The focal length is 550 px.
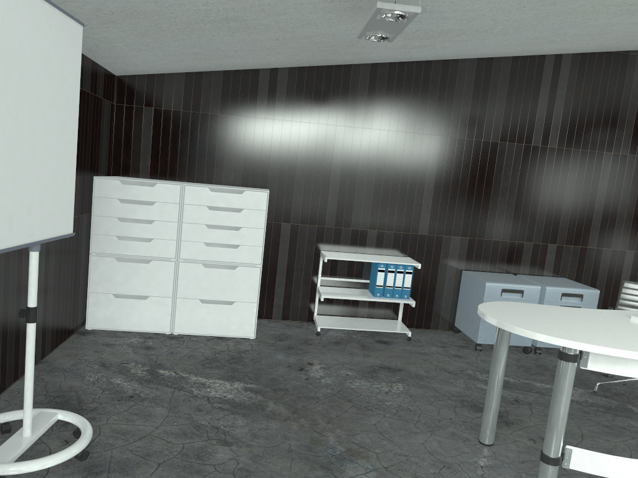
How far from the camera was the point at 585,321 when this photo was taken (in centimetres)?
260

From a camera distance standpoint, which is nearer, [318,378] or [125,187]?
[318,378]

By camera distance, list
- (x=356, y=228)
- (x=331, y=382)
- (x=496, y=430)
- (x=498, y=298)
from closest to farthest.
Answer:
1. (x=496, y=430)
2. (x=331, y=382)
3. (x=498, y=298)
4. (x=356, y=228)

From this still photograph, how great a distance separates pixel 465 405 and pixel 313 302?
1.88 meters

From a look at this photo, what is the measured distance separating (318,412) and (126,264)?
1952 mm

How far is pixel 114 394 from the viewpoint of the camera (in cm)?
311

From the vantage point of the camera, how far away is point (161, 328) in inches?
168

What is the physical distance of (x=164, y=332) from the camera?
4.29 meters

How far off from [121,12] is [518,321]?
252 centimetres

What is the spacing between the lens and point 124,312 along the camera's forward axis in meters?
4.22

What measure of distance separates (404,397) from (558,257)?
8.21 ft

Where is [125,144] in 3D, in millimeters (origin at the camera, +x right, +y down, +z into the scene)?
(-1617, -794, 4618)

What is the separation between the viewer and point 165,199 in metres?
4.12

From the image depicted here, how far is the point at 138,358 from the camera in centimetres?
370

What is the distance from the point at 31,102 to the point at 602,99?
4683 mm

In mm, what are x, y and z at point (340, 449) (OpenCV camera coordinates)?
(106, 1036, 2722)

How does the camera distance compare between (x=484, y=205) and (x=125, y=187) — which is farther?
(x=484, y=205)

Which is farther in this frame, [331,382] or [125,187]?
[125,187]

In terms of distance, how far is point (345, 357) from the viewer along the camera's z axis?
410 cm

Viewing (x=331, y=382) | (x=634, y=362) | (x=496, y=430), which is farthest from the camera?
(x=331, y=382)

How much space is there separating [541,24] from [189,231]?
9.50 ft

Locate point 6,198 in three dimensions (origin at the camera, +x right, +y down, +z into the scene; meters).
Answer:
(-1.12, -0.15, 1.98)

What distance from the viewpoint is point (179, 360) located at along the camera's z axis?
374 centimetres
